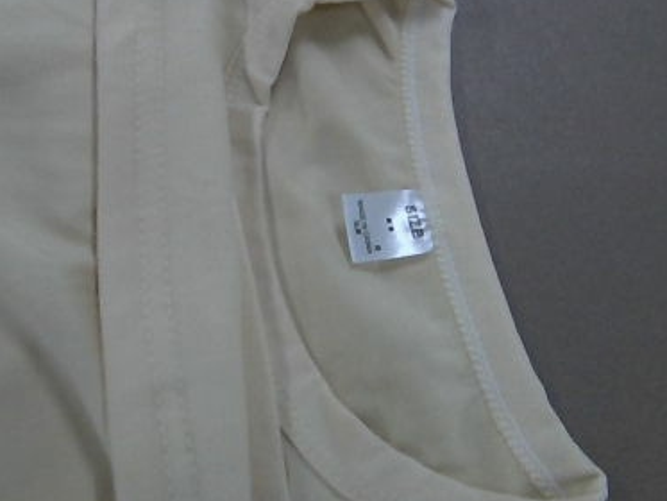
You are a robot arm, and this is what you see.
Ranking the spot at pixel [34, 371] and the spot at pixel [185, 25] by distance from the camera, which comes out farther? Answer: The spot at pixel [185, 25], I'd say.
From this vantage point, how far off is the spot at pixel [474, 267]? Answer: Somewhere near 9.7 inches.
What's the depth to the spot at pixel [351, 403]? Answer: 9.1 inches or so.
